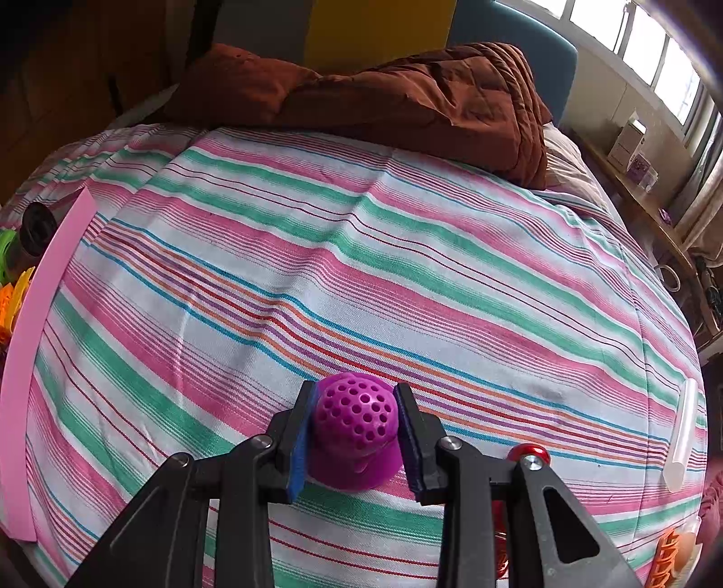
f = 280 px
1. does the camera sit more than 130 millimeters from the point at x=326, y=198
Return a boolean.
true
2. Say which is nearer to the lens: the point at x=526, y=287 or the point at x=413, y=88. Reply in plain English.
Out of the point at x=526, y=287 and the point at x=413, y=88, closest to the camera is the point at x=526, y=287.
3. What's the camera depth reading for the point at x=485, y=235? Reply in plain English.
From the look of it, the point at x=485, y=235 is 191 millimeters from the camera.
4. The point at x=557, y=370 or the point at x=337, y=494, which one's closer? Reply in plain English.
Measured from the camera, the closer of the point at x=337, y=494 and the point at x=557, y=370 is the point at x=337, y=494.
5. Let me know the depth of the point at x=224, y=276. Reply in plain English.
The image puts the point at x=224, y=276 at a depth of 146 millimeters.
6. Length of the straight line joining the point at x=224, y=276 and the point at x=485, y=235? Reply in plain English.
The straight-line distance between the point at x=224, y=276 and the point at x=485, y=235 is 185 millimeters.
